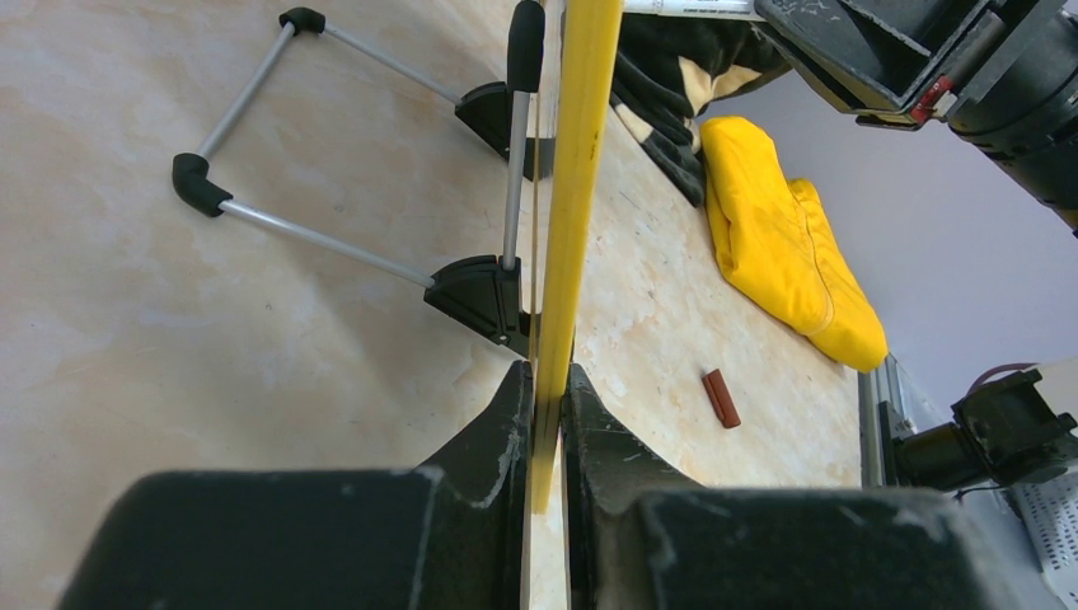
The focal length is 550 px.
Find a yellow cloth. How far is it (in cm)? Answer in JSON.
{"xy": [776, 248], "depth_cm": 55.5}
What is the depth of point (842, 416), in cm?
54.8
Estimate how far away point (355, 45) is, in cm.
30.9
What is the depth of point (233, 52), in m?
0.25
